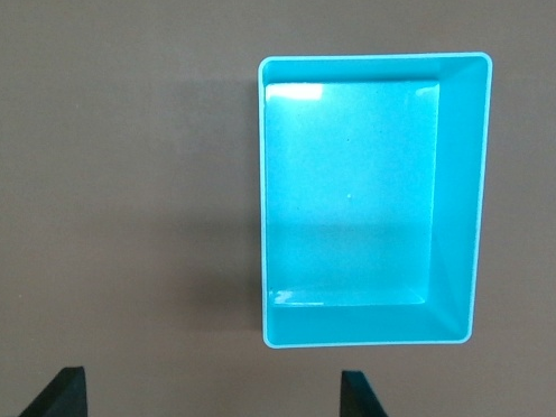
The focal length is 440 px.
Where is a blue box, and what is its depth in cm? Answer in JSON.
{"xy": [373, 140], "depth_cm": 55.1}
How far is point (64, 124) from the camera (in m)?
0.55
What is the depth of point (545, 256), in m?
0.58
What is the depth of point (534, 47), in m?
0.53
